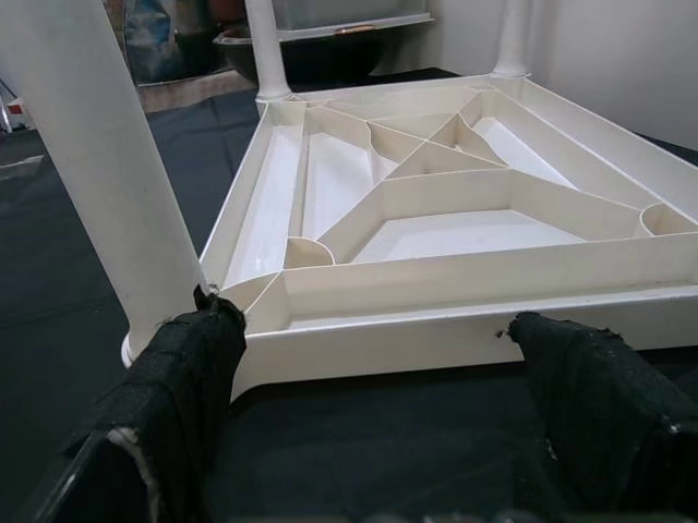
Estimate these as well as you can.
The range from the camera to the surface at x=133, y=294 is 154 mm.
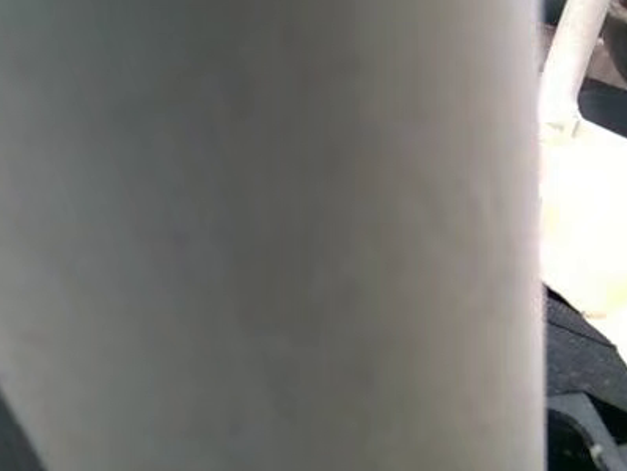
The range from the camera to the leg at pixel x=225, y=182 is 47 mm.
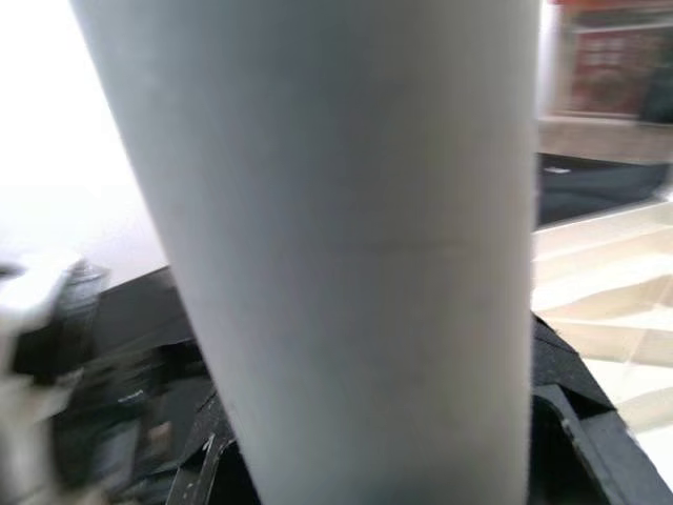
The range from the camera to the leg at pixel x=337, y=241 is 53 mm.
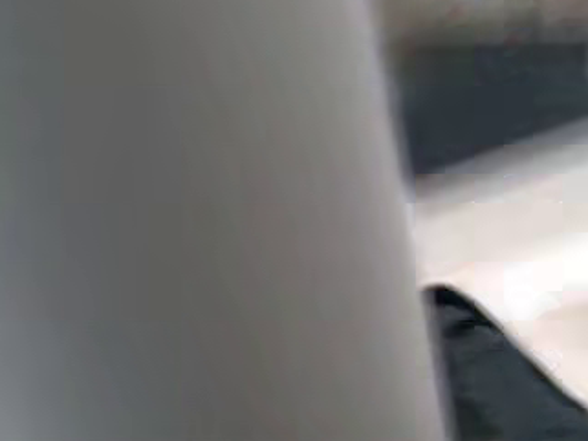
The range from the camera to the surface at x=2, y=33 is 44 mm.
